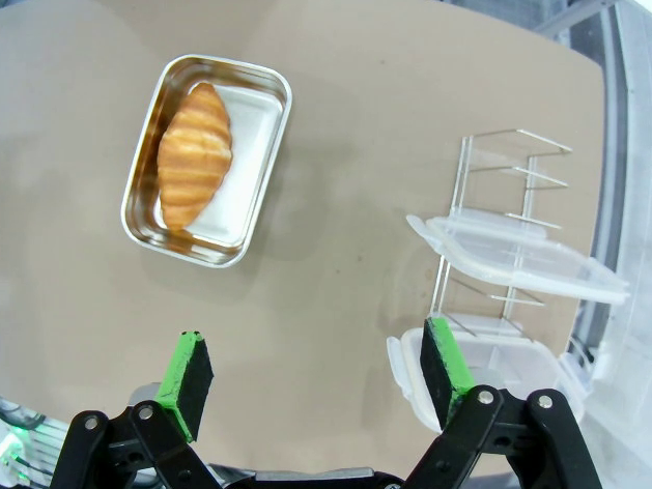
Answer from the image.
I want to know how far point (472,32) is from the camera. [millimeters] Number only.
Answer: 372
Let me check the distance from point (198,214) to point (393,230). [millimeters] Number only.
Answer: 196
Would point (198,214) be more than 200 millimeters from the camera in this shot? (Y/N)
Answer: Y
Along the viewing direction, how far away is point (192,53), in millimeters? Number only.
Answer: 363
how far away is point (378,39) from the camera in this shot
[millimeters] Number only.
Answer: 370
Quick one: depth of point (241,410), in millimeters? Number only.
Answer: 392
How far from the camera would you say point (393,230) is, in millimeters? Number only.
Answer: 385
